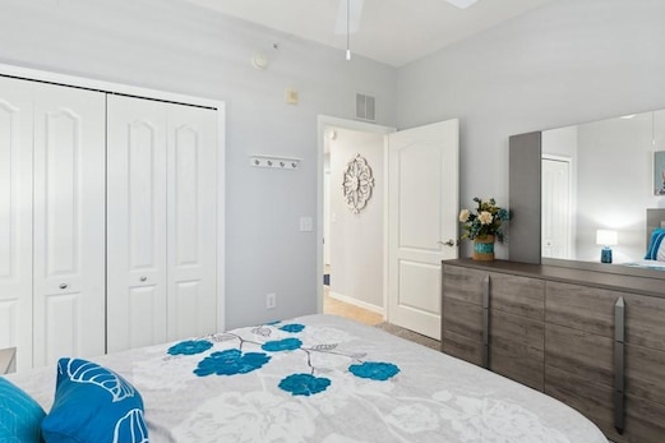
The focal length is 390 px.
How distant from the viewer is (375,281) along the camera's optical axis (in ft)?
15.9

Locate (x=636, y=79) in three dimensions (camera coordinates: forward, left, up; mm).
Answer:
(2466, -1987, 927)

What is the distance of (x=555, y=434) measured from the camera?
3.65 ft

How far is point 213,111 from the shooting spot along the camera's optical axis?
10.2 feet

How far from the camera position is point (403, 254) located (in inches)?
159

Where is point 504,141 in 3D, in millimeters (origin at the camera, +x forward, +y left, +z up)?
(3291, -1481, 693)

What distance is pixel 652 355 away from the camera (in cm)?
195

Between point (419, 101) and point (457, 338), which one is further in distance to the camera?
point (419, 101)

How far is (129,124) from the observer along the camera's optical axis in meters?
2.77

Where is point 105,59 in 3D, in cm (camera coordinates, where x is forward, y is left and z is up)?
(271, 156, 112)

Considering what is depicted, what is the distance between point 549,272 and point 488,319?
21.5 inches

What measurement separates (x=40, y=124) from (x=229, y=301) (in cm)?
178

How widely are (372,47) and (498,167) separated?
1683 mm

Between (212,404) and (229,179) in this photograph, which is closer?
(212,404)

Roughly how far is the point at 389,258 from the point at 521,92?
2.05 m

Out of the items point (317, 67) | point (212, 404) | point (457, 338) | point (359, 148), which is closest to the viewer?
point (212, 404)

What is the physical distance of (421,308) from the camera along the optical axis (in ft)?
12.7

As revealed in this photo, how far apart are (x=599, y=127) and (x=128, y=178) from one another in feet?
10.7

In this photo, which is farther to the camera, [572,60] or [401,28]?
[401,28]

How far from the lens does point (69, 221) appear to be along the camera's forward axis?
2.58 metres

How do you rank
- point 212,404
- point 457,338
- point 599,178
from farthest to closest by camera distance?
point 457,338 > point 599,178 > point 212,404

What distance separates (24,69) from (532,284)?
11.3ft

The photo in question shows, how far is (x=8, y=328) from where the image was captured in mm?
2417
